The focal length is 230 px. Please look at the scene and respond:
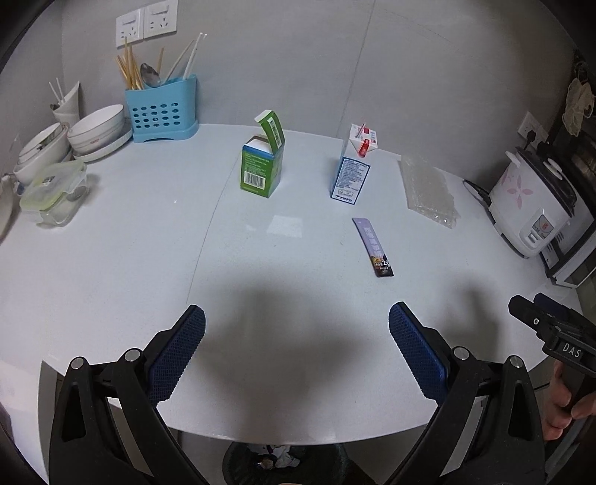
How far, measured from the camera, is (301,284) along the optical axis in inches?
9.97

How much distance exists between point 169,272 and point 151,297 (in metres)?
0.04

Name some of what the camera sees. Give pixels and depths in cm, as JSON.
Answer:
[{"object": "white counter", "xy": [149, 239], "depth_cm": 25.3}]

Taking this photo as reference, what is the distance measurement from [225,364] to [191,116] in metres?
0.46

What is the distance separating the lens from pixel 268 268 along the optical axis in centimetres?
25.9

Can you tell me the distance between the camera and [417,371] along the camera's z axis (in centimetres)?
7.3

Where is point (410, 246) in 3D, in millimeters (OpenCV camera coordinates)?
(175, 3, 318)

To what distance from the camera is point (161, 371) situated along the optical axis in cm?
6.2

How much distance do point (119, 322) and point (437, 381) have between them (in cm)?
27.4

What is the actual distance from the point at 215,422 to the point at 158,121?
51.2 cm

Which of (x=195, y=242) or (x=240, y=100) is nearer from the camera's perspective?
(x=195, y=242)

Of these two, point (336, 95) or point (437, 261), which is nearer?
point (437, 261)

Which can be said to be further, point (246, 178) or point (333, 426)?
point (246, 178)

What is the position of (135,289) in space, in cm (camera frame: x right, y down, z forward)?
(-18.2, 5.1, 21.1)

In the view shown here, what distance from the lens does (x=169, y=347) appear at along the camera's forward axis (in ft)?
0.23

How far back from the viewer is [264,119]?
246 mm

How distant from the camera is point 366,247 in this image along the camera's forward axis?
0.30m

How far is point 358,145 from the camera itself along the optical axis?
27.3cm
